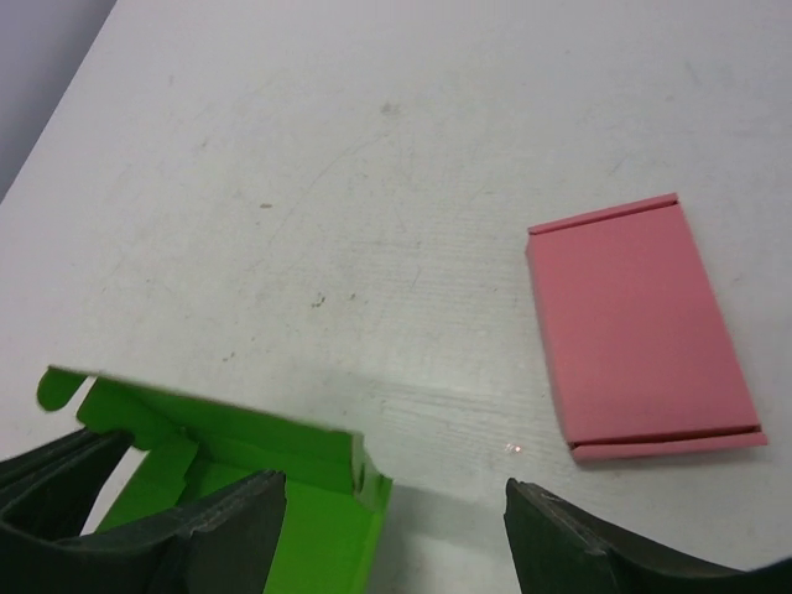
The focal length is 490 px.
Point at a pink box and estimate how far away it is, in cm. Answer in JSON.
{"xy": [647, 378], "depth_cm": 22.2}
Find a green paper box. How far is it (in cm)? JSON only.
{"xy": [204, 444], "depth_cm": 27.0}
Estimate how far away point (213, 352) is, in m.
0.360
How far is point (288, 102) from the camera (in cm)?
44.2
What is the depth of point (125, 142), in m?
0.519
